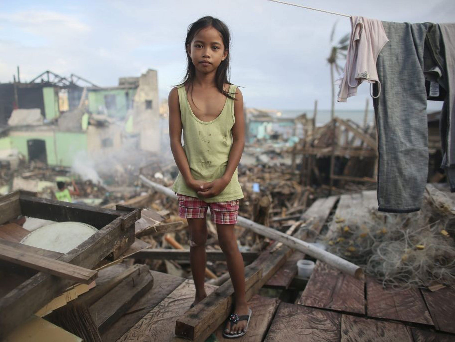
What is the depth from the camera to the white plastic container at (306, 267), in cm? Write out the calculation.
Edge pixels: (305, 259), (305, 278)
Real size across the line of sight ~ 21.0 cm
Apparent size = 278 - 259 = 19 px
Focal length ~ 310 px
Depth = focal length * real size / apparent size = 310 * 21.0 / 19 = 342.6 cm
